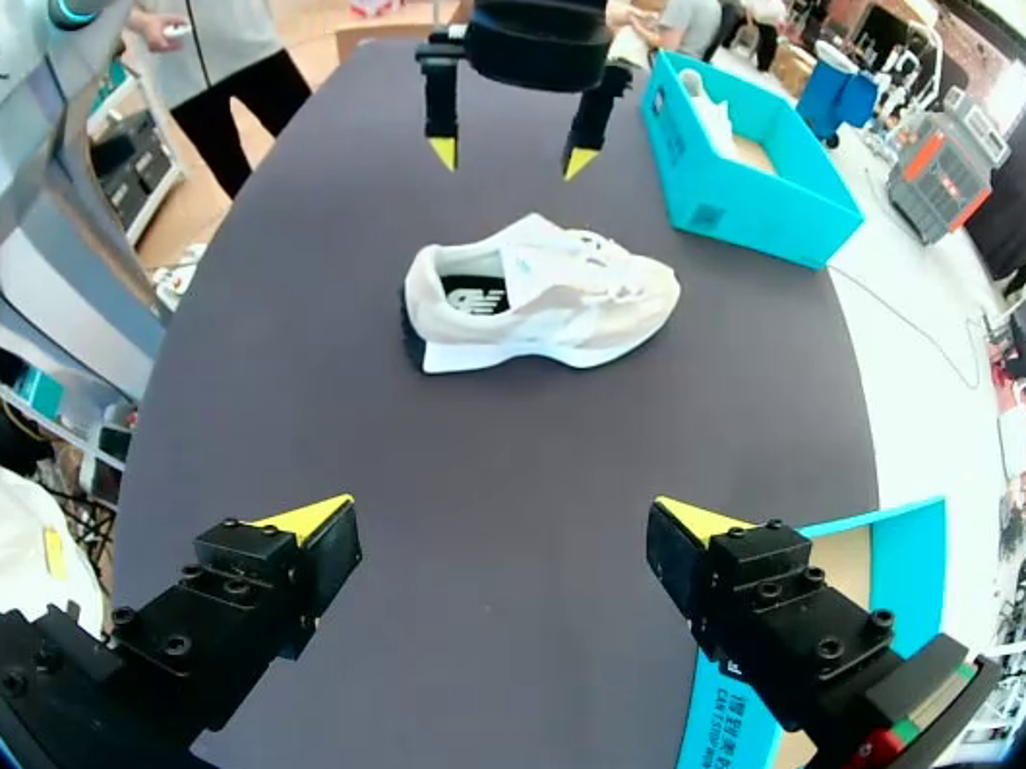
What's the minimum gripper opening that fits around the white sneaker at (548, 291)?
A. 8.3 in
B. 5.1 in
B
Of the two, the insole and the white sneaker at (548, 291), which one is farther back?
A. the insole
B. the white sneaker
A
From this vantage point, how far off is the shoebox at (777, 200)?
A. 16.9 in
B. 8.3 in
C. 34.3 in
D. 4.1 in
A
